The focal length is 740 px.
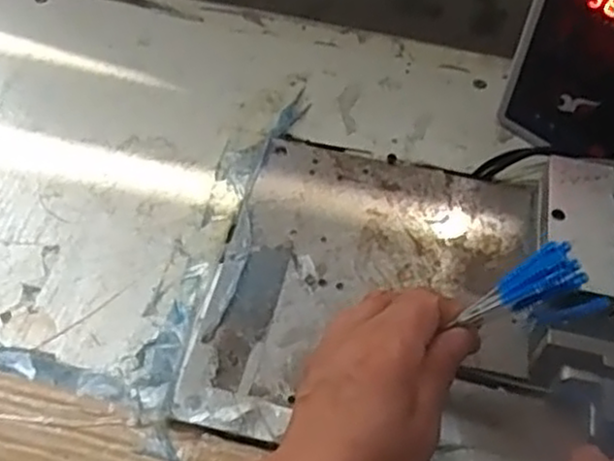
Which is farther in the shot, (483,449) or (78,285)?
(78,285)

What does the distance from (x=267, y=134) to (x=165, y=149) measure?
78 millimetres

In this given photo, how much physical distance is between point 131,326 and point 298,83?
252mm

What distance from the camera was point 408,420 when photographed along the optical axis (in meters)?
0.355

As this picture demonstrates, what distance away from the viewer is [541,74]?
540 millimetres

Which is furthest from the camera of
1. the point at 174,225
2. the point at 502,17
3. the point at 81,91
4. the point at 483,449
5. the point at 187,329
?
the point at 502,17

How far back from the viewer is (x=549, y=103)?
54.9cm

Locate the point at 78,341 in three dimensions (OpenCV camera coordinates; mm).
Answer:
(-139, 67, 459)

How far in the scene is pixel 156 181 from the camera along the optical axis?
0.537 meters

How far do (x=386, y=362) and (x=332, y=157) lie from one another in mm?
228

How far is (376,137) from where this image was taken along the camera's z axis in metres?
0.581

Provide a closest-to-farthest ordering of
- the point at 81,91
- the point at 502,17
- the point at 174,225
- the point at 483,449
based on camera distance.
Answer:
1. the point at 483,449
2. the point at 174,225
3. the point at 81,91
4. the point at 502,17

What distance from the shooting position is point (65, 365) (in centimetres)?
44.8

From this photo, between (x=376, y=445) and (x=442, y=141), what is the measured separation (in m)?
0.300

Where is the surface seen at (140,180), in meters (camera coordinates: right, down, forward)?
(-0.120, -0.037, 0.538)

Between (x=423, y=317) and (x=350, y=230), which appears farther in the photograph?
(x=350, y=230)

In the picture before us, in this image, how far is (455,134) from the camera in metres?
0.588

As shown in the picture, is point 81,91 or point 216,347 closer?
point 216,347

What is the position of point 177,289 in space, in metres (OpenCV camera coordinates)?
(-0.083, 0.038, 0.484)

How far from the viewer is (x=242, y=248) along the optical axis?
49.2 centimetres

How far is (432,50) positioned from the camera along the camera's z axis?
652 millimetres

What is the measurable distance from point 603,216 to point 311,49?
0.289m

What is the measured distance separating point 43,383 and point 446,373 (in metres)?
0.230
